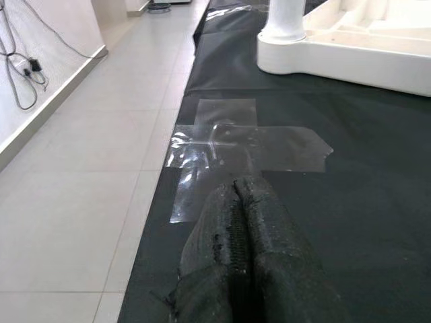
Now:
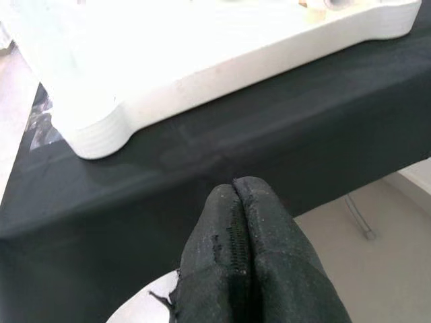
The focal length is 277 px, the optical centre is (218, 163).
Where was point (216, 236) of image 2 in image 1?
on the gripper
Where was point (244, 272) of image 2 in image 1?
on the gripper
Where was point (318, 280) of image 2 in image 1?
on the gripper
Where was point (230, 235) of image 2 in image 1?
on the gripper
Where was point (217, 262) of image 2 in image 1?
on the gripper
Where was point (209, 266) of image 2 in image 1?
on the gripper
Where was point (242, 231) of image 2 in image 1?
on the gripper
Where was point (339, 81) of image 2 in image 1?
out of view
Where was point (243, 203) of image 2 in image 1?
on the gripper
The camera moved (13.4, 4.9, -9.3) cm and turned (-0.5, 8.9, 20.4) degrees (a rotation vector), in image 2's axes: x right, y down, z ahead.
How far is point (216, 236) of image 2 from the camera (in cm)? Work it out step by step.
Same point in image 1: it moves with the camera, so can't triangulate
Depth by eye ≈ 6.6 cm
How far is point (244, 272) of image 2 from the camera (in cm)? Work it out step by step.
Same point in image 1: it moves with the camera, so can't triangulate
Depth by eye ≈ 6.0 cm
